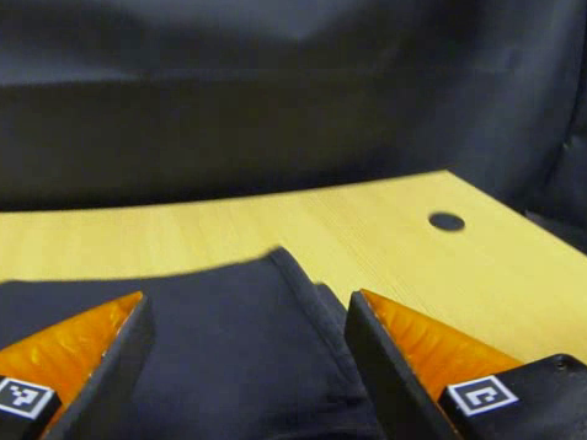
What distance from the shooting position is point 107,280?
357 millimetres

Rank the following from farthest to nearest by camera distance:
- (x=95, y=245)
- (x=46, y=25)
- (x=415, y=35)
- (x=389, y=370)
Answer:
(x=415, y=35), (x=95, y=245), (x=46, y=25), (x=389, y=370)

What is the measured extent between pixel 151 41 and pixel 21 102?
17.3 centimetres

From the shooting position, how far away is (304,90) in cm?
48.0

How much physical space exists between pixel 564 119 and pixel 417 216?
47.0cm

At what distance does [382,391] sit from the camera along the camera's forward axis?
4.36 inches

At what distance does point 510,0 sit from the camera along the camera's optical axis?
1.653 feet

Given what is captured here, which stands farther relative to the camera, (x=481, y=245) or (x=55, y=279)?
(x=481, y=245)

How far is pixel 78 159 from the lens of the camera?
0.421m

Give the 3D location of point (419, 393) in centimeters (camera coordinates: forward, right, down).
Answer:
(8.9, 3.2, 5.2)

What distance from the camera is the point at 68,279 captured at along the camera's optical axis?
1.149ft

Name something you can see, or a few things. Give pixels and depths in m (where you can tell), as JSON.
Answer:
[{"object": "dark denim jeans", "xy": [223, 382]}, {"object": "pale yellow wooden bench", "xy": [531, 284], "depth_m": 0.392}]

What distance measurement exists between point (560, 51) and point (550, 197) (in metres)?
0.343

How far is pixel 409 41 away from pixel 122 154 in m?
0.433

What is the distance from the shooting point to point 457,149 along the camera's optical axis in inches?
26.18

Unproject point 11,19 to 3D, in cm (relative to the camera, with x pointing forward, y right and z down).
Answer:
(28.4, -30.0, -22.7)

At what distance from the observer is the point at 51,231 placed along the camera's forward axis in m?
0.416

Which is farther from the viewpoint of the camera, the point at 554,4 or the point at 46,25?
the point at 554,4
